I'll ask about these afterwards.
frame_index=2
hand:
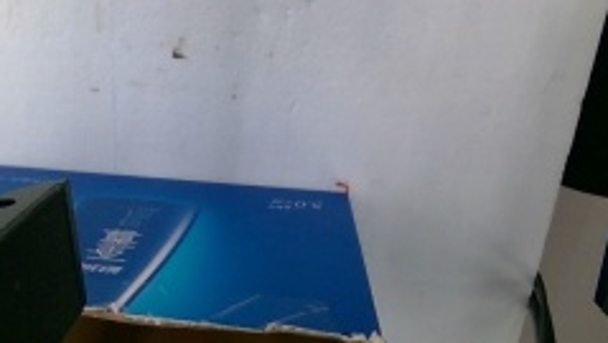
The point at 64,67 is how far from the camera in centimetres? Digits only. 33.8
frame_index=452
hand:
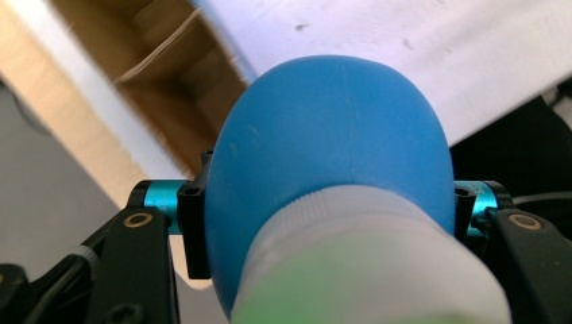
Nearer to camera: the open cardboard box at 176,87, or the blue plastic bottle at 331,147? blue plastic bottle
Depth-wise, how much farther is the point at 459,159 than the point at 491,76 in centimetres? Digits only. 11.5
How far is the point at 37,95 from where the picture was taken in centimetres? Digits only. 41.3
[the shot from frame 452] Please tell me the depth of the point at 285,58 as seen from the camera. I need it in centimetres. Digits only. 39.2
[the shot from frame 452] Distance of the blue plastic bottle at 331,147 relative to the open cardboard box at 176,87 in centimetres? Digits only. 34.1
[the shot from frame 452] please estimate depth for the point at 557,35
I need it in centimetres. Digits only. 38.8
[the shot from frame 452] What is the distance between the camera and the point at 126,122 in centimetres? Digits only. 41.9
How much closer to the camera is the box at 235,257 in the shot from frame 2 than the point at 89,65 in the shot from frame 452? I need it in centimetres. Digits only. 13.3
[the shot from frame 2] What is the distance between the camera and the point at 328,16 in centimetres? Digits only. 33.4
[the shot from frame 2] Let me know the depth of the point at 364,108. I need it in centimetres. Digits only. 35.1
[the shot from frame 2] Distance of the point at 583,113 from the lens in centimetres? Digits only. 43.7
